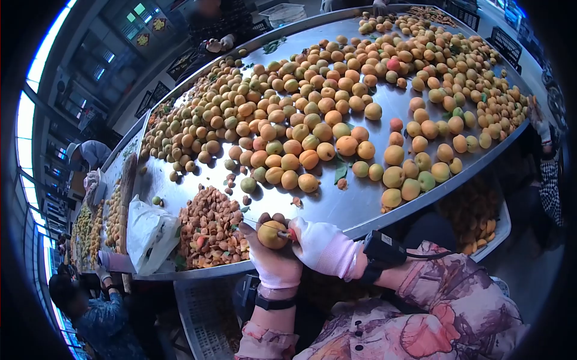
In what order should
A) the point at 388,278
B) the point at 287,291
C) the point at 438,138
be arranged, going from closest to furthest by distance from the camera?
the point at 388,278 < the point at 287,291 < the point at 438,138

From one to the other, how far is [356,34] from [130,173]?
132.2 centimetres

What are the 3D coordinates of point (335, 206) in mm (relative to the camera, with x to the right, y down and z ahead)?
(106, 71, 437)

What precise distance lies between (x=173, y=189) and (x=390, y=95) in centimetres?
88.6

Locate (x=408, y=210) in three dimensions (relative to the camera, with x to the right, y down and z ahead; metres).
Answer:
(0.241, 0.070, 0.326)

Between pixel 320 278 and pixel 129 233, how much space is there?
63.1 centimetres

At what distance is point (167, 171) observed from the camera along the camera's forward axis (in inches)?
27.33

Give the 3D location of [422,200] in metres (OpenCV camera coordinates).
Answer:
(0.280, 0.050, 0.324)

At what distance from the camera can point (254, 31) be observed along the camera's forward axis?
92.6 cm

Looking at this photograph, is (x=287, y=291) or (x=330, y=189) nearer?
(x=287, y=291)

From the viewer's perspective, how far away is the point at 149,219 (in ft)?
1.42

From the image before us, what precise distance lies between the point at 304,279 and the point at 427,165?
17.78 inches

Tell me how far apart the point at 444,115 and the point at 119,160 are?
199.1 cm

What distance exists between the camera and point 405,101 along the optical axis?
0.49 m

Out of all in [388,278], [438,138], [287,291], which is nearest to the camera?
[388,278]

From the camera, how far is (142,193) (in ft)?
2.29

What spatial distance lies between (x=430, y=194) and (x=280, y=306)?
1.253 feet

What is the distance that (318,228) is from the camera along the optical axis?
28.1 centimetres

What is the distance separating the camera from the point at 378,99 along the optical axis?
0.53m

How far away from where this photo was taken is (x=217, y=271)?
398 millimetres

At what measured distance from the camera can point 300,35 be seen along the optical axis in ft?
2.59

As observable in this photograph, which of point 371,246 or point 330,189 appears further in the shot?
point 330,189

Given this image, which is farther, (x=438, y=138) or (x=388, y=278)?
(x=438, y=138)
